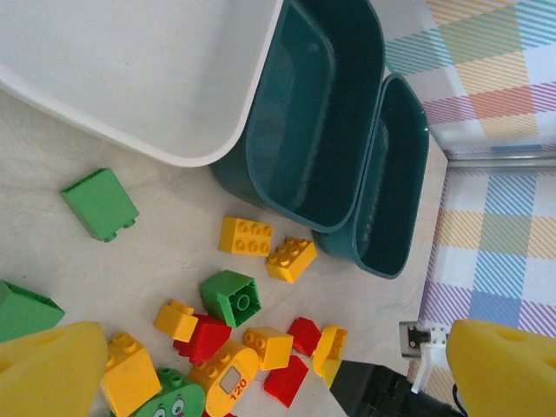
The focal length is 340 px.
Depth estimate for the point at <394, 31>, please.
Estimated at 0.486 m.

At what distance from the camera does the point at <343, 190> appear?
I'd estimate 0.364 m.

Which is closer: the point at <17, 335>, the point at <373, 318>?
I'd say the point at <17, 335>.

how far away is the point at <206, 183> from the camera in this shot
0.298 m, roughly.

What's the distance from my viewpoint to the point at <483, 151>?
0.758 m.

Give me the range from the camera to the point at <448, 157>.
0.820 m.

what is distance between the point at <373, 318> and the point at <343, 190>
About 0.290 m apart.

